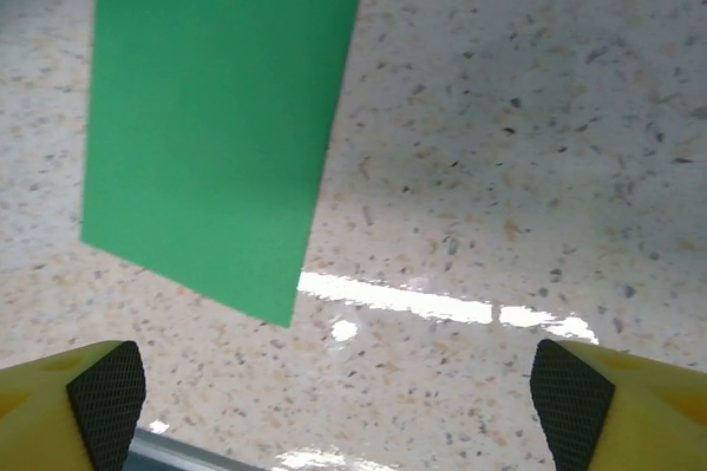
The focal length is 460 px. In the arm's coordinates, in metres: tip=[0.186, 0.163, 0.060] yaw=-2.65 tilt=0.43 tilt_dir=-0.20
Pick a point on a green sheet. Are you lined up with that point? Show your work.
Green sheet: at (226, 5)
Going straight down, the gripper lands at: (396, 272)
Error right in the picture ≈ -0.054 m
Error up in the picture ≈ 0.082 m
Picture right, in the arm's axes = (cos(yaw), sin(yaw)) = (cos(-2.65), sin(-2.65)) = (-0.882, -0.472)
Picture up, in the arm's axes = (-sin(yaw), cos(yaw)) = (0.472, -0.882)
Move = error right × picture right + error up × picture up = -0.054 × (-0.882, -0.472) + 0.082 × (0.472, -0.882) = (0.086, -0.047) m
Target = tip + move = (0.186, 0.163) + (0.086, -0.047) = (0.272, 0.116) m
Distance to move = √(0.086² + (-0.047)²) = 0.098 m
Lined up (within 0.02 m)? 0.098 ≥ 0.02, so no
